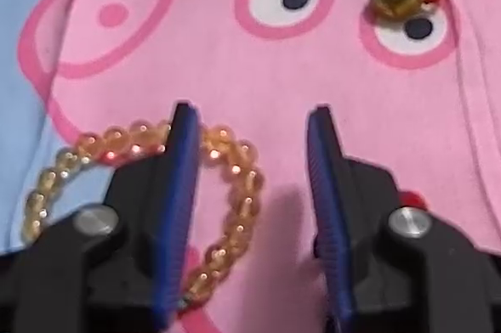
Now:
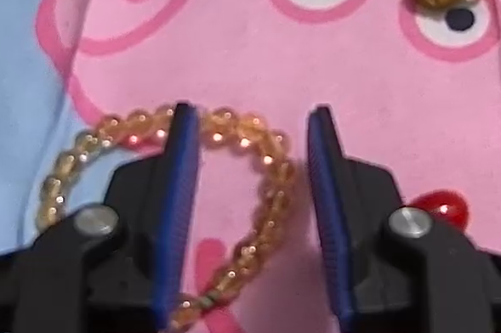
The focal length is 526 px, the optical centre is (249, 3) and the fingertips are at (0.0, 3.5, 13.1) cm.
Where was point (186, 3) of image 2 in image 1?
[158, 26]
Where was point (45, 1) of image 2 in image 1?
[26, 29]
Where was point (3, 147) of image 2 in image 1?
out of view
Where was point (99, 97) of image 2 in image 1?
[77, 117]
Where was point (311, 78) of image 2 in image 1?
[278, 91]
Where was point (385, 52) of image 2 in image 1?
[347, 63]
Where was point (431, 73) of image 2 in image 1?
[391, 82]
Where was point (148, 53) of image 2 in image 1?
[123, 74]
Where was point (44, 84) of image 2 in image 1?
[28, 105]
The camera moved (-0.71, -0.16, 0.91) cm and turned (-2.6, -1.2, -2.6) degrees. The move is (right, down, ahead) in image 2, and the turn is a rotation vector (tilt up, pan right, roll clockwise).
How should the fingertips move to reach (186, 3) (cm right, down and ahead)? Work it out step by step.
In image 1: (158, 26)
Lens distortion: small
Without the rotation = (158, 26) rotated by (2.6, 1.2, 2.6) degrees = (169, -2)
Shift in x = 169 - 186 = -17 px
Pixels from centre = 169 - 249 = -80 px
Depth = (focal length · move right - pixels from centre · move ahead) / shift = (526 · (-0.71) - (-80) · 0.91) / (-17) = (-373.46 - (-72.8)) / (-17) = -300.66 / (-17) = 17.7 cm
Right of the camera = (x - centre x) · depth / focal length = (186 - 249) · 17.7 / 526 = -2.1 cm
Down from the camera = (y - centre y) · depth / focal length = (3 - 3) · 17.7 / 526 = 0.0 cm
Offset = (right, down, depth) - fingertips = (-2.1, 0.0, 17.7) - (0.0, 3.5, 13.1) = (-2.1, -3.5, 4.6) cm
Between the fingers? no
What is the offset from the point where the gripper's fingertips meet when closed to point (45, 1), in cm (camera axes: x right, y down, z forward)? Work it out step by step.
In image 1: (26, 29)
Lens distortion: too large to triangulate
Depth ≈ 18.0 cm
Right of the camera ≈ -7.4 cm
Down from the camera ≈ -0.1 cm
Offset = (right, down, depth) - fingertips = (-7.4, -0.1, 18.0) - (0.0, 3.5, 13.1) = (-7.4, -3.6, 4.9) cm
Between the fingers? no
